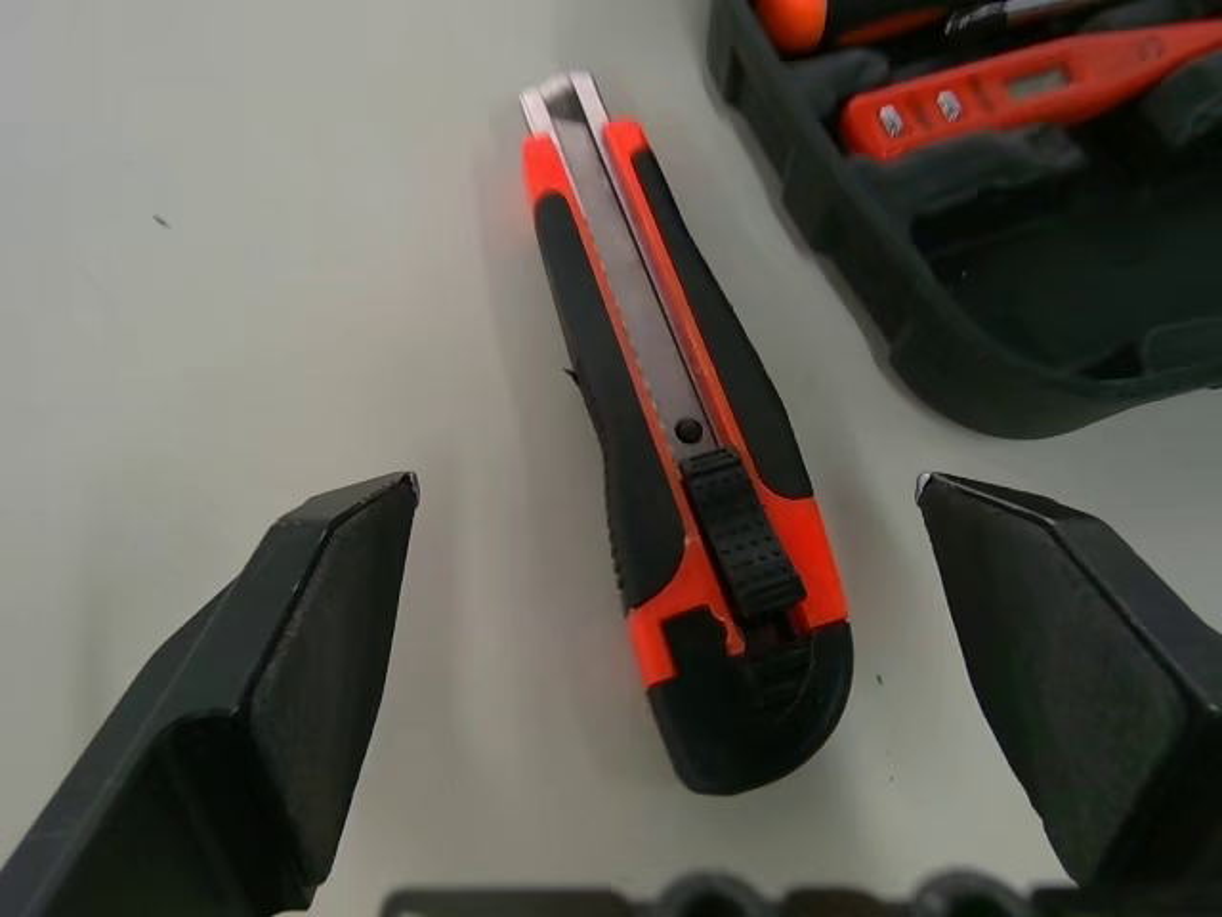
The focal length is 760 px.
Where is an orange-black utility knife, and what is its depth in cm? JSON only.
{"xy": [732, 591], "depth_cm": 12.7}
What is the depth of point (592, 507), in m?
0.146
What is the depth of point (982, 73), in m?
0.167
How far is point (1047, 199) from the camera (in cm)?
16.5
